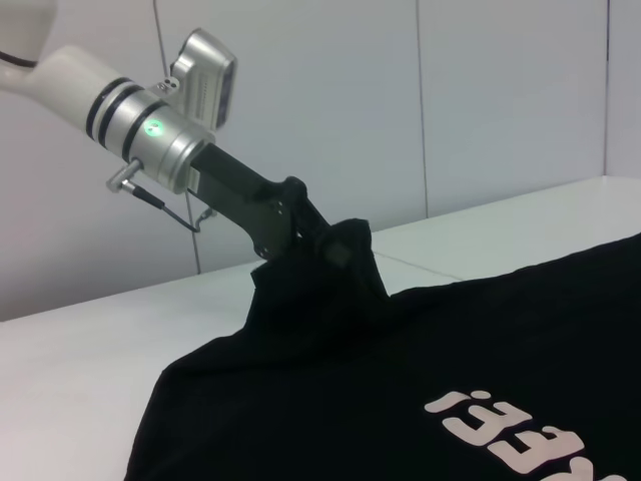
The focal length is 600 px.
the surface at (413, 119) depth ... 0.974 metres
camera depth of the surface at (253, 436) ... 0.404 metres
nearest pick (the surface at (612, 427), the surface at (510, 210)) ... the surface at (612, 427)
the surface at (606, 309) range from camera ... 0.562 metres
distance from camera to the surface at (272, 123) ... 0.877 metres
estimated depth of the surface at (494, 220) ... 0.938 metres
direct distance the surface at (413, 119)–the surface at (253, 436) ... 0.682 metres
